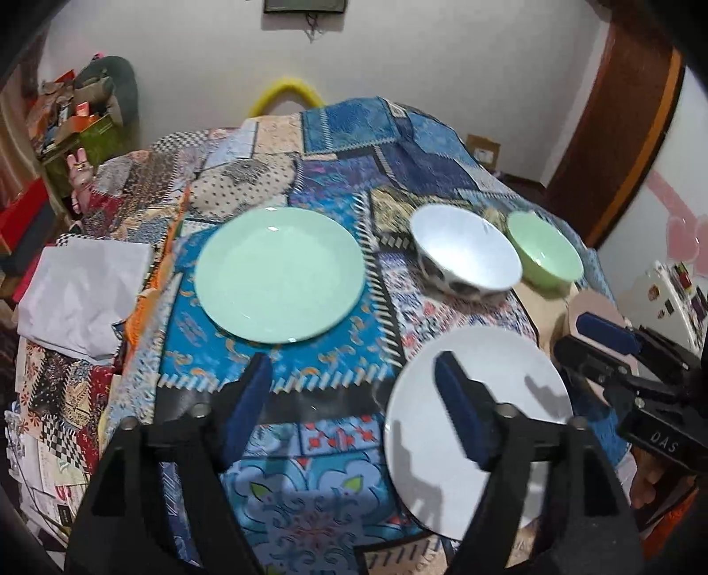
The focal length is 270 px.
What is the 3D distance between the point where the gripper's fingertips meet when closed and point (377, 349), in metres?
0.110

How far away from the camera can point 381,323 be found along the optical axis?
251 millimetres

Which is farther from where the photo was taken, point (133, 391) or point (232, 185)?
point (232, 185)

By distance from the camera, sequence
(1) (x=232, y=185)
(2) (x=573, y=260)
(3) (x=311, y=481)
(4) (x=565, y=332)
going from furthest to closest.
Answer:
(1) (x=232, y=185) > (2) (x=573, y=260) > (4) (x=565, y=332) > (3) (x=311, y=481)

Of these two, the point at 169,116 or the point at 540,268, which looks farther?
the point at 169,116

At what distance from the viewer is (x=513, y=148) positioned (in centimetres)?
163.4

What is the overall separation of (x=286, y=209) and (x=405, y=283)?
17.7cm

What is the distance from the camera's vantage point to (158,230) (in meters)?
0.506

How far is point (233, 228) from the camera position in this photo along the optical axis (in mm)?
302

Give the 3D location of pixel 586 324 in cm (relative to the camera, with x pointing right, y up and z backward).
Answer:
(17.8, -3.0, -15.1)

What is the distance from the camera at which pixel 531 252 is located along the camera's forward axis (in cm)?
37.4

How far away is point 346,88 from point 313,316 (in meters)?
1.466

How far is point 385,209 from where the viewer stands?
0.344m

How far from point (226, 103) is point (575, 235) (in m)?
1.612

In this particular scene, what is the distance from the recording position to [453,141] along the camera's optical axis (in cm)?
69.8

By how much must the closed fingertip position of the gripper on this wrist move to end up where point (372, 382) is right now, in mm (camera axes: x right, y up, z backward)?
(15, -47, -90)

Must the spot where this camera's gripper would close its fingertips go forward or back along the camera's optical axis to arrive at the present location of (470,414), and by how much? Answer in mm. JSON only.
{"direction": "back", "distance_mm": 56}

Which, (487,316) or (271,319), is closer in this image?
(271,319)

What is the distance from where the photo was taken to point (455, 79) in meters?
1.194

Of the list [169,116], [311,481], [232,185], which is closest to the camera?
[311,481]

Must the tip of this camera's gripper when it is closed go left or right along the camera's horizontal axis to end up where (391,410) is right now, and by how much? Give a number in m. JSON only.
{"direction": "right", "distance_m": 0.027}

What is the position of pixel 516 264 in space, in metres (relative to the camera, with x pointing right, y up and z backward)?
(0.193, 0.026, -0.284)

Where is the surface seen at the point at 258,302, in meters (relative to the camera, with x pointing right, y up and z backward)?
(-0.096, -0.017, -0.260)

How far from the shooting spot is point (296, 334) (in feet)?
0.778

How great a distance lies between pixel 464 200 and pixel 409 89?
122.3 centimetres

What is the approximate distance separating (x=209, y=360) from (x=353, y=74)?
1.531 metres

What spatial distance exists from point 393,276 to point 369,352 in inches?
3.77
